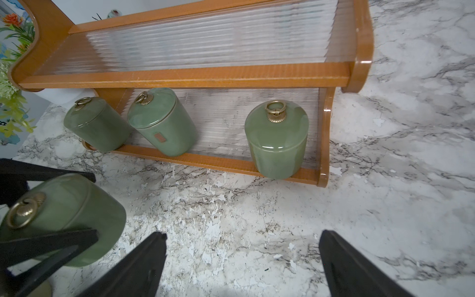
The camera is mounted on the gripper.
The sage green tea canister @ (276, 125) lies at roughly 7 inches from the camera.
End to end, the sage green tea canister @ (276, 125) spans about 4 inches.
